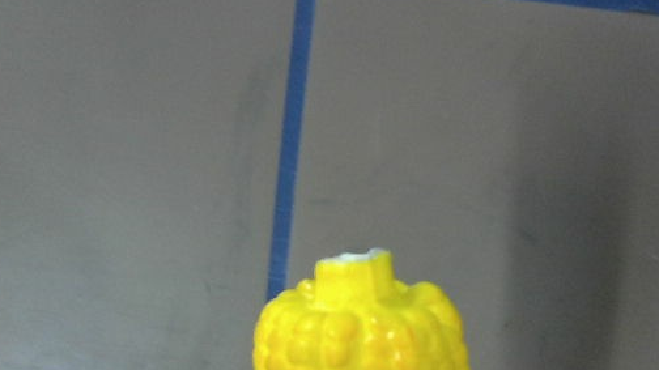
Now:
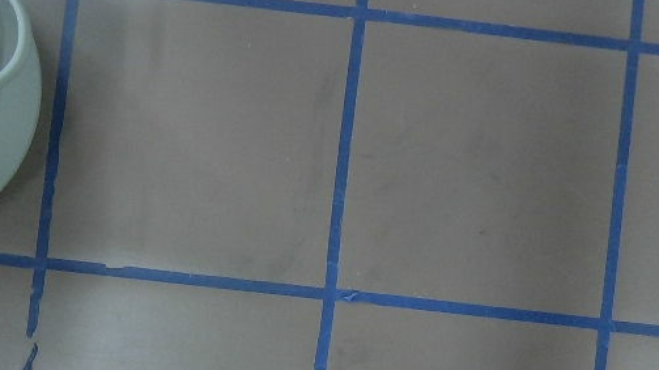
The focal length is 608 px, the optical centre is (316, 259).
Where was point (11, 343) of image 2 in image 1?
out of view
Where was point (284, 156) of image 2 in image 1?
[189, 203]
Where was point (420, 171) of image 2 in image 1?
[407, 227]
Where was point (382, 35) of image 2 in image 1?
[345, 2]
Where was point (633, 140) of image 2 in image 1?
out of view
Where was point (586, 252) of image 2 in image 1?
out of view
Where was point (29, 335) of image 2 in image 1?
out of view
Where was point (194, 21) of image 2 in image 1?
out of view
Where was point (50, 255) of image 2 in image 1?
out of view
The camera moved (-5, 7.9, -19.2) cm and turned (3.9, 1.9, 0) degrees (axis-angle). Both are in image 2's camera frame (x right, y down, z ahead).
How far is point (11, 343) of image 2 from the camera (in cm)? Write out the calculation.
Same point in image 1: out of view, so can't triangulate
Depth ≈ 50.8 cm
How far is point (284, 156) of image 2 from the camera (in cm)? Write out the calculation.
Same point in image 1: (189, 203)
Lens distortion: small
Without the rotation = (189, 203) rotated by (-3.9, -1.9, 0) degrees = (168, 244)
Disparity in x = 168 - 284 = -116 px
Pixels from centre = 168 - 316 = -148 px
Depth = (focal length × move right - pixels from centre × move ahead) / disparity = (608 × (-5) - (-148) × (-19.2)) / (-116) = (-3040 - 2841.6) / (-116) = -5881.6 / (-116) = 50.7 cm
